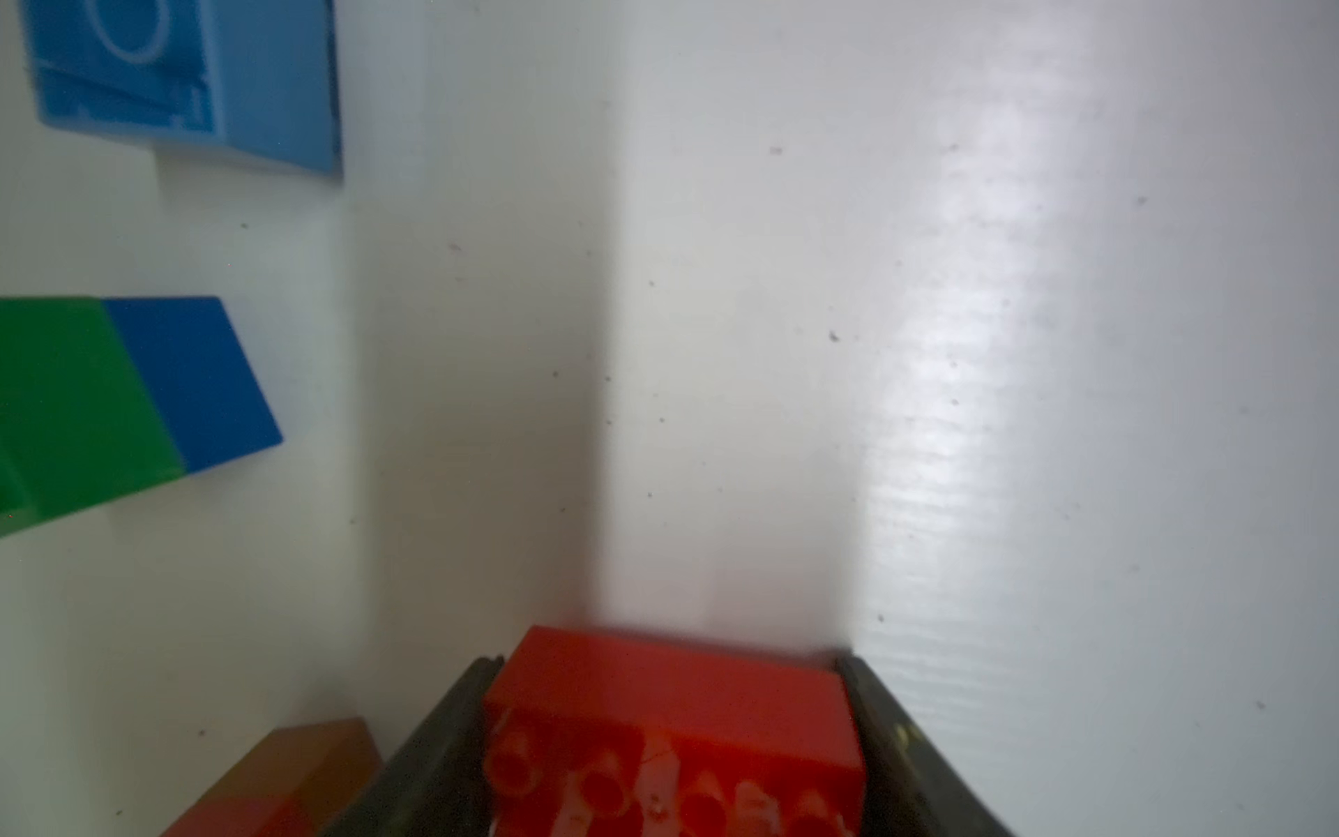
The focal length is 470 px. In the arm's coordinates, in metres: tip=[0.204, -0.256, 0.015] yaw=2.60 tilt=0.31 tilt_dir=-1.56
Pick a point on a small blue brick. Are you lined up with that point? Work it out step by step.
Small blue brick: at (178, 338)
Spot straight below the gripper: (668, 680)
Offset right in the picture: about -0.090 m
Offset up in the picture: about 0.065 m
Picture right, in the arm's axes = (cos(yaw), sin(yaw)) = (cos(2.60), sin(2.60)) = (-0.857, 0.516)
Picture up, in the arm's axes = (-sin(yaw), cos(yaw)) = (-0.516, -0.857)
Move = offset right * picture right + offset up * picture up = -0.090 * (-0.857, 0.516) + 0.065 * (-0.516, -0.857) = (0.044, -0.102) m
New position = tip + move = (0.204, -0.256) + (0.044, -0.102) = (0.248, -0.358) m
Length of the move = sqrt(0.044^2 + (-0.102)^2) = 0.111 m
Lined up (within 0.02 m)? 0.111 >= 0.02, so no
